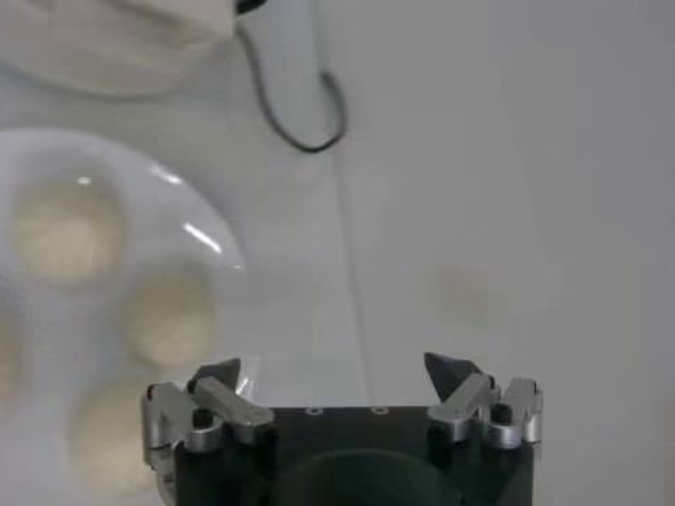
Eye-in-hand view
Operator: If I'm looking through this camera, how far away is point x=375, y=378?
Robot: 21.5 inches
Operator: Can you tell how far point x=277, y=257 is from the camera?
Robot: 19.2 inches
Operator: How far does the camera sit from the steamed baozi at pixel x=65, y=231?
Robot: 13.6 inches
